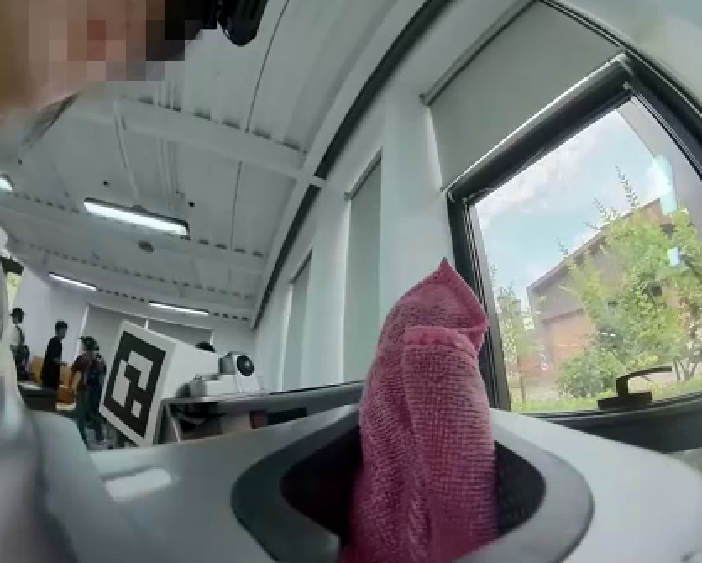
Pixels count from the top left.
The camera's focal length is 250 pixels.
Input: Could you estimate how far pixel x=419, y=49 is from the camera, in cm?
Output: 93.0 centimetres
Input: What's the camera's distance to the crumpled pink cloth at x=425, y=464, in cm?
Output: 5.9 centimetres
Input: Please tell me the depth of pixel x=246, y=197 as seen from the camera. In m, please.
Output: 2.560 metres
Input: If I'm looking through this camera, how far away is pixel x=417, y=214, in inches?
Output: 30.9 inches
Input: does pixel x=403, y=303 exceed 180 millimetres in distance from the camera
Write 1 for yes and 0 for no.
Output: 0
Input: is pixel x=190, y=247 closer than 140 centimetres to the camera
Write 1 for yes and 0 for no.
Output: 0
